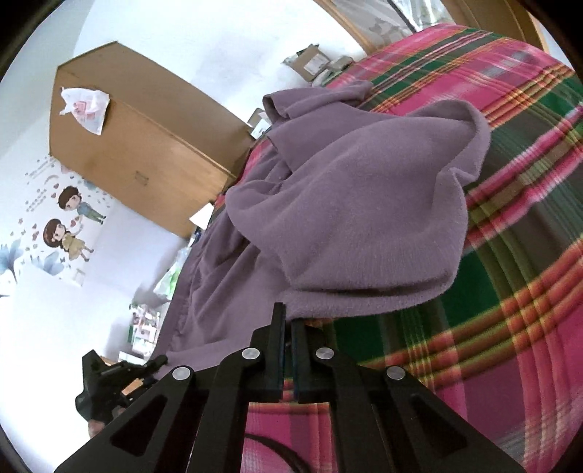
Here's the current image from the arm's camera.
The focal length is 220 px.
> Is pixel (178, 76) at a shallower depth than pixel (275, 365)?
No
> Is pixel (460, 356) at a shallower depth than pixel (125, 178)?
Yes
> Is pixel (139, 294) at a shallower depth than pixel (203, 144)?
No
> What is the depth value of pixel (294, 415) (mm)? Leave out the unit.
139
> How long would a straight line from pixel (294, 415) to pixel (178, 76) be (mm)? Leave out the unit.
1769
